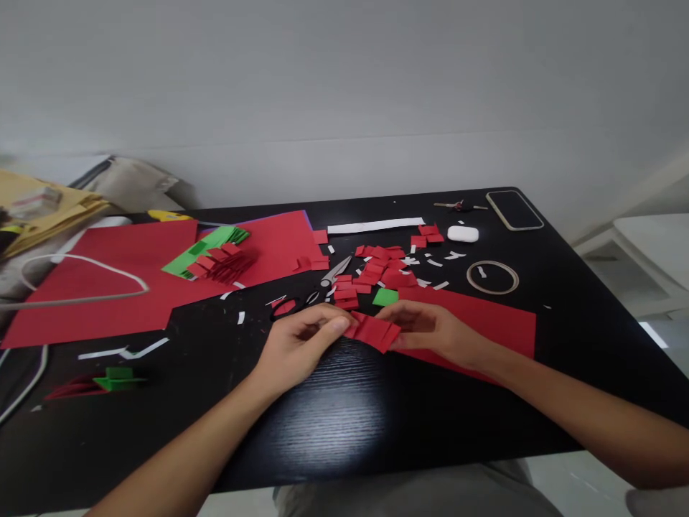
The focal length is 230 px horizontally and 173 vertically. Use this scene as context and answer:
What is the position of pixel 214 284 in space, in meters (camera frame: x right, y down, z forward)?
(-0.228, 0.061, 0.445)

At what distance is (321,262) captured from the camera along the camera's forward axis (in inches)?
17.25

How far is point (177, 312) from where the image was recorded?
16.74 inches

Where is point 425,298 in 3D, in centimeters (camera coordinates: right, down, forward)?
(13.2, 8.7, 35.7)

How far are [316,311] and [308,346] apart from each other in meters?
0.048

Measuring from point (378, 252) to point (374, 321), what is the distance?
0.664 feet

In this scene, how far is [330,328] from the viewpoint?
239 mm

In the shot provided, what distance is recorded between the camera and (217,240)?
1.573ft

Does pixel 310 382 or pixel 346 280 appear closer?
pixel 346 280

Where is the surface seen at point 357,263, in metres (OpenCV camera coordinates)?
(0.027, 0.013, 0.429)

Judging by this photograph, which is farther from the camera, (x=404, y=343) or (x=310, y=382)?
(x=310, y=382)

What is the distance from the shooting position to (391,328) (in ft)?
0.801

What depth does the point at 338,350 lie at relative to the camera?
1.683 ft

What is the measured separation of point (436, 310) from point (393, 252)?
7.41 inches

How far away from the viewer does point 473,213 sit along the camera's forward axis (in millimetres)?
472

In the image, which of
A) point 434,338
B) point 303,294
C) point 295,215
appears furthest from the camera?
point 295,215

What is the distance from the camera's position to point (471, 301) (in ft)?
1.149

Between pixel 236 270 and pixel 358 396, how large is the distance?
492 millimetres

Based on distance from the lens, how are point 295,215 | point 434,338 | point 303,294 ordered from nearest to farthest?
point 434,338 < point 303,294 < point 295,215

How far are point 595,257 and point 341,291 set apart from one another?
1.676 meters

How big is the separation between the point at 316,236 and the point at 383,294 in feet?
0.700

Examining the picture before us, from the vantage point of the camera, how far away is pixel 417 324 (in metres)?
0.291

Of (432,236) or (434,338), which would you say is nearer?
(434,338)
